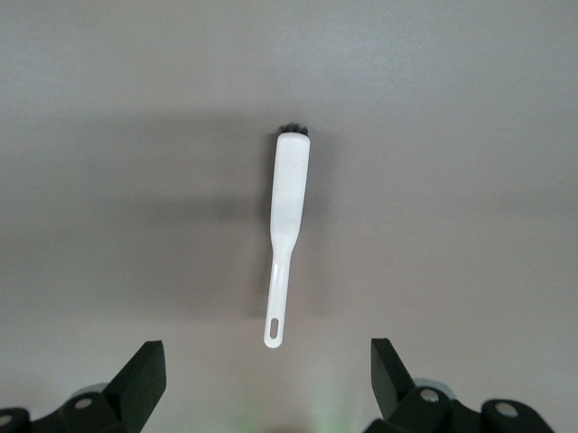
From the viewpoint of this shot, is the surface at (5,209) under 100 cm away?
Yes
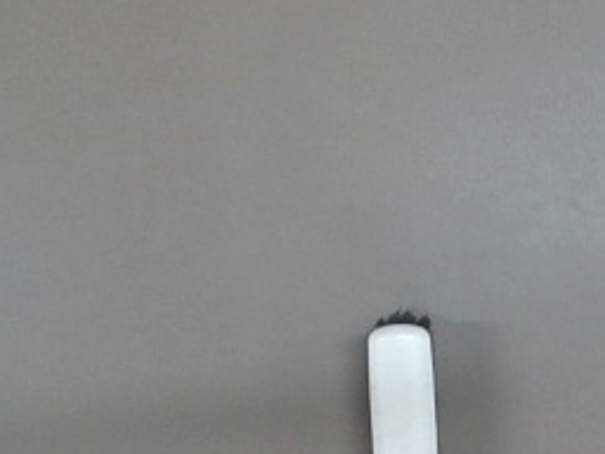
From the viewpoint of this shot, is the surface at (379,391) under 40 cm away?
No
